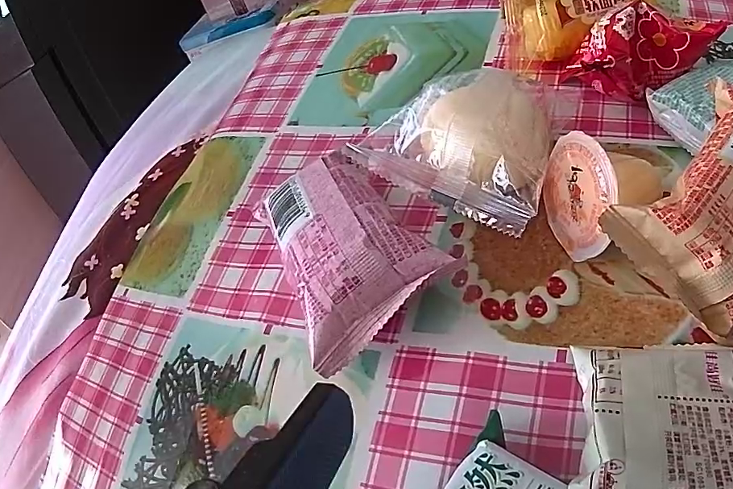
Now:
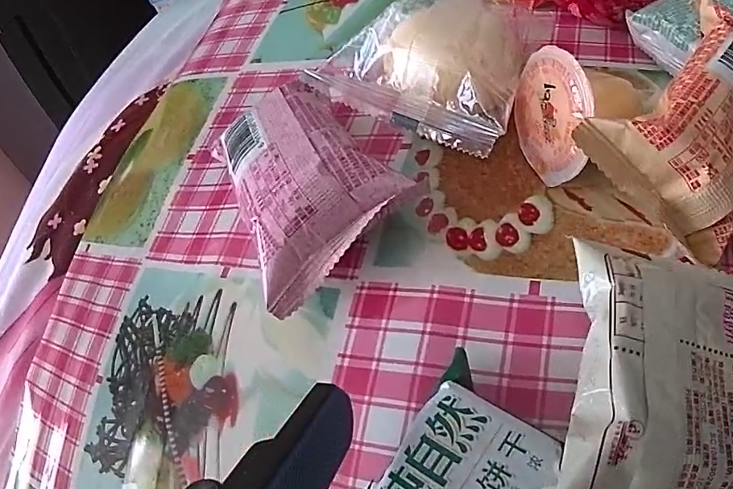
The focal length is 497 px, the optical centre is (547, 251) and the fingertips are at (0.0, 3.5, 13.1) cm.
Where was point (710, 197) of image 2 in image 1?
[722, 276]
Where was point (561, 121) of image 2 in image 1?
[587, 202]
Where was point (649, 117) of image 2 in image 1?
[668, 201]
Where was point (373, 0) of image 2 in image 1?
[406, 69]
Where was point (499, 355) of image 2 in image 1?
[529, 417]
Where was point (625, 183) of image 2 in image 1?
[646, 264]
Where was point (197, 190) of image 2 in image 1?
[238, 247]
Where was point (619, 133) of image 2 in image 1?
[640, 219]
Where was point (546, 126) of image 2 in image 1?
[573, 206]
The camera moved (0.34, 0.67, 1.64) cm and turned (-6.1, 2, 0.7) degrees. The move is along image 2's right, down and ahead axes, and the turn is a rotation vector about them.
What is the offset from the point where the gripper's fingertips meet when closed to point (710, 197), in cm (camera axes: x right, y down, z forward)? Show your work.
Match in image 1: (722, 276)
Lens distortion: too large to triangulate
Depth ≈ 14.0 cm
Right of the camera ≈ 4.8 cm
Down from the camera ≈ -1.6 cm
Offset = (right, down, depth) − fingertips = (4.8, -1.6, 14.0) − (0.0, 3.5, 13.1) = (4.8, -5.1, 0.9) cm
Would closing now pinch that exact spot? no
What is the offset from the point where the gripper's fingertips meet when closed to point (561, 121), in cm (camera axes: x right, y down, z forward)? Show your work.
Match in image 1: (587, 202)
Lens distortion: too large to triangulate
Depth ≈ 16.5 cm
Right of the camera = (x − centre x) × depth / focal length = (561 − 547) × 16.5 / 497 = 0.5 cm
Down from the camera = (y − centre y) × depth / focal length = (121 − 251) × 16.5 / 497 = -4.3 cm
Offset = (right, down, depth) − fingertips = (0.5, -4.3, 16.5) − (0.0, 3.5, 13.1) = (0.5, -7.8, 3.4) cm
Would closing now pinch that exact spot? no
